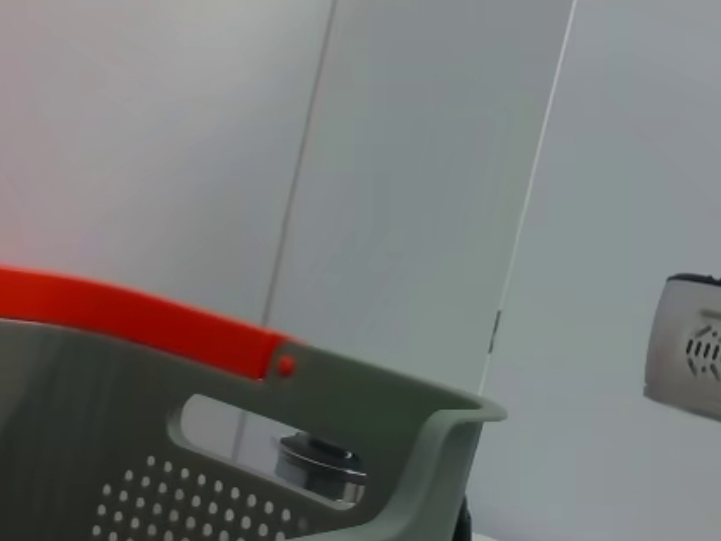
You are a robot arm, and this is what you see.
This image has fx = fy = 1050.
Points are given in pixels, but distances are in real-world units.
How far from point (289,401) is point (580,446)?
55.5 centimeters
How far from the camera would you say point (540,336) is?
99.3 centimeters
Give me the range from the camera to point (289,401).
46.6 centimeters
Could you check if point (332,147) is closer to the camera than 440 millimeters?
No
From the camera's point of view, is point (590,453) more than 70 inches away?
No
